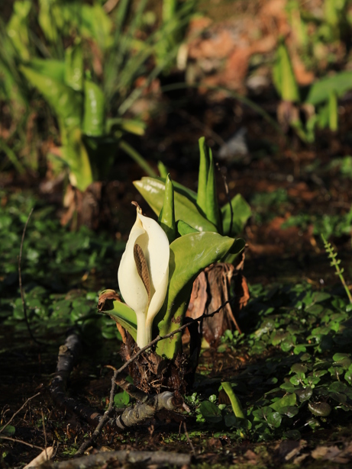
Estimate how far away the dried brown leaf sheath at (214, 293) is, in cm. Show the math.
Endpoints: (227, 263), (208, 344)
Physical size ~ 7.9 cm
Size in the image = sqrt((227 - 208)**2 + (344 - 263)**2) = 83 px
Focal length ~ 2970 px
Depth = focal length * physical size / size in the image = 2970 * 7.9 / 83 = 282.7 cm
